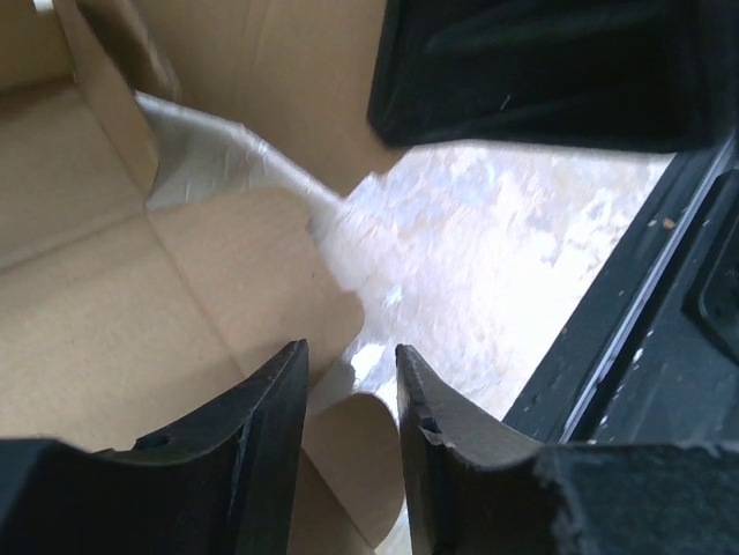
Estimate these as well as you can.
**Question:** Which lies at a shorter distance from the camera: the surface at (598, 249) or the surface at (371, 217)? Answer in a sentence.
**Answer:** Between the surface at (598, 249) and the surface at (371, 217), the one that comes first in depth is the surface at (371, 217).

**Question:** Let me know the depth of the surface at (711, 413). Give it in cm. Answer in a sentence.
**Answer:** In camera coordinates, the surface at (711, 413) has a depth of 23.4 cm.

**Question:** Find which of the surface at (80, 250) and the surface at (19, 461) lies farther from the camera. Answer in a sentence.
**Answer:** Of the surface at (80, 250) and the surface at (19, 461), the camera is farther from the surface at (80, 250).

**Question:** What's the as-the-crow-flies distance from the surface at (502, 74) to the surface at (598, 249), in cm? Answer in a sentence.
**Answer:** The segment joining the surface at (502, 74) and the surface at (598, 249) has a length of 17.8 cm.

**Question:** The surface at (711, 413) is how far from the surface at (80, 250), in cm? Answer in a sentence.
**Answer:** The surface at (80, 250) and the surface at (711, 413) sit about 29.7 cm from each other.

**Question:** distance between the surface at (439, 413) and the surface at (371, 217), in cm? Answer in a sentence.
**Answer:** The Euclidean distance from the surface at (439, 413) to the surface at (371, 217) measures 11.3 cm.

**Question:** How far does the surface at (439, 413) lie from the point of view of this shot, in cm? Answer in a sentence.
**Answer:** From where the picture was taken, the surface at (439, 413) is about 9.0 cm away.

